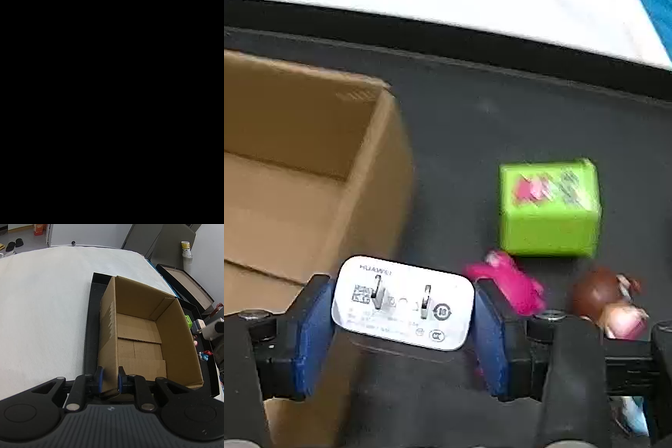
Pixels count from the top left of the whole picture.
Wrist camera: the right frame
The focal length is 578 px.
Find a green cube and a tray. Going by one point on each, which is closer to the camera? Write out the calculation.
Green cube: at (548, 207), depth ≈ 29.5 cm
Tray: at (620, 136), depth ≈ 37.0 cm
Comparison: 29.5 < 37.0
Answer: green cube
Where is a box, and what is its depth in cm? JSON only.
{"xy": [234, 213], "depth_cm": 33.8}
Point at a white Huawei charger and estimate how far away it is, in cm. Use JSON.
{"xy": [404, 311], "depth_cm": 12.9}
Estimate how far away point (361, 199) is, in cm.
24.6
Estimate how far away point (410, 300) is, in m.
0.129
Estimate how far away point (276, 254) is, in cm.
32.4
